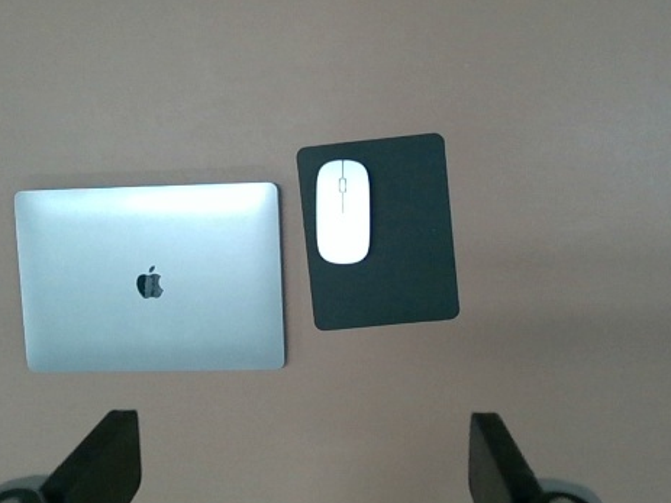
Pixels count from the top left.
Operator: If the laptop had been mistakenly moved to exactly where the mouse is, which way would it need to go back in the image, left or right?
Robot: Left.
Operator: A mislabeled point sits on the laptop although it was supposed to mark the mouse. Is the mistake an offset to the left or right?
Robot: Left.
Operator: If each were laid down on its own shelf, which would need the longer shelf, the mouse or the laptop?
Robot: The laptop.
Operator: A caption banner slides in from one edge of the photo. From which edge, bottom or top, must it come to cover the laptop before the mouse?
Robot: Bottom.
